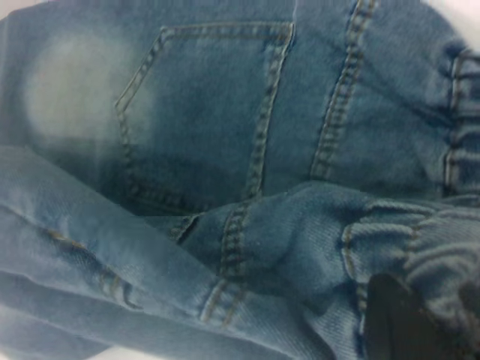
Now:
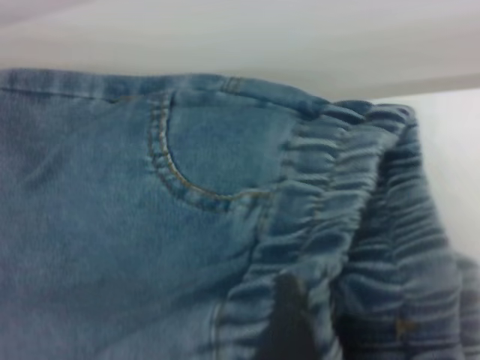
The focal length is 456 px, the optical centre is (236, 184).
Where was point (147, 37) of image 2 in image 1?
out of view
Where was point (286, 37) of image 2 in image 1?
out of view
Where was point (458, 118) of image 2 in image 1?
out of view
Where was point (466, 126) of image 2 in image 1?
out of view
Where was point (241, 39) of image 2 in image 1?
out of view
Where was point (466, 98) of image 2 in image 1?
out of view
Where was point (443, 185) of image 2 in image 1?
out of view
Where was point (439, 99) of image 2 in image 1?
out of view
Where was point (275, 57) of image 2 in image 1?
out of view
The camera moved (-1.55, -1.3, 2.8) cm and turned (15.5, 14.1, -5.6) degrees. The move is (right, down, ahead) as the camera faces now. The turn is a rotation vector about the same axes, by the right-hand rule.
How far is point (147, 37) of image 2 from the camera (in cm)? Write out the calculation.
In image 1: out of view, so can't triangulate
Depth by eye ≈ 34.1 cm
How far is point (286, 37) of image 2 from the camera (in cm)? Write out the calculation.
In image 1: out of view, so can't triangulate
Depth by eye ≈ 31.1 cm
